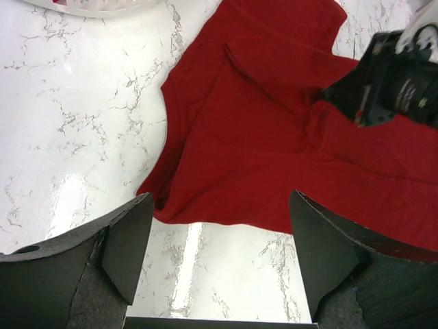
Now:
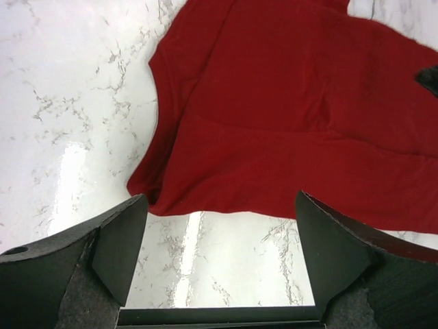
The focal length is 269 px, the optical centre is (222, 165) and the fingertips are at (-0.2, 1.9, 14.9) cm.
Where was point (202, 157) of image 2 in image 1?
[206, 171]
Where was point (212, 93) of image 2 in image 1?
[215, 115]
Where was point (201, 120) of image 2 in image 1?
[205, 139]
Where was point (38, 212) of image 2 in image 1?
[54, 215]
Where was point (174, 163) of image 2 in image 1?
[180, 174]
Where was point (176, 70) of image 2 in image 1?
[184, 95]
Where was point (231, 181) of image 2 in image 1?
[231, 195]
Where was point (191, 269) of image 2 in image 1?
[191, 279]
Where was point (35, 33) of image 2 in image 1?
[67, 60]
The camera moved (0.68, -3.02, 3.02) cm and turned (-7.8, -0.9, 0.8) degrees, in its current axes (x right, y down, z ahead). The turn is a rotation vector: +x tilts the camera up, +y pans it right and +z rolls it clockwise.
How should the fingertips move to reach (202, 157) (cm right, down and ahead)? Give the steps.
Same point in image 1: (206, 171)
Lens distortion: small
Without the rotation = (206, 171) rotated by (7.8, 0.9, -0.8) degrees = (210, 134)
Disparity in y = 134 − 157 = -23 px
Pixels from centre = 134 − 165 = -31 px
Depth = (focal length × move down − pixels from centre × move ahead) / disparity = (269 × (-3.02) − (-31) × 3.02) / (-23) = (-812.38 − (-93.62)) / (-23) = -718.76 / (-23) = 31.3 cm
Right of the camera = (x − centre x) × depth / focal length = (202 − 222) × 31.3 / 269 = -2.3 cm
Down from the camera = (y − centre y) × depth / focal length = (157 − 165) × 31.3 / 269 = -0.9 cm
From the fingertips = (right, down, depth) − fingertips = (-2.3, -0.9, 31.3) − (-0.2, 1.9, 14.9) = (-2.1, -2.8, 16.4) cm
Between the fingers? no
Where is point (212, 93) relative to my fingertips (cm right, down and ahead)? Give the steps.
Same point in image 1: (215, 115)
Lens distortion: small
Without the rotation = (215, 115) rotated by (7.8, 0.9, -0.8) degrees = (218, 76)
Disparity in y = 76 − 93 = -17 px
Pixels from centre = 76 − 165 = -89 px
Depth = (focal length × move down − pixels from centre × move ahead) / disparity = (269 × (-3.02) − (-89) × 3.02) / (-17) = (-812.38 − (-268.78)) / (-17) = -543.6 / (-17) = 32.0 cm
Right of the camera = (x − centre x) × depth / focal length = (212 − 222) × 32.0 / 269 = -1.2 cm
Down from the camera = (y − centre y) × depth / focal length = (93 − 165) × 32.0 / 269 = -8.6 cm
From the fingertips = (right, down, depth) − fingertips = (-1.2, -8.6, 32.0) − (-0.2, 1.9, 14.9) = (-1.0, -10.5, 17.1) cm
Between the fingers? no
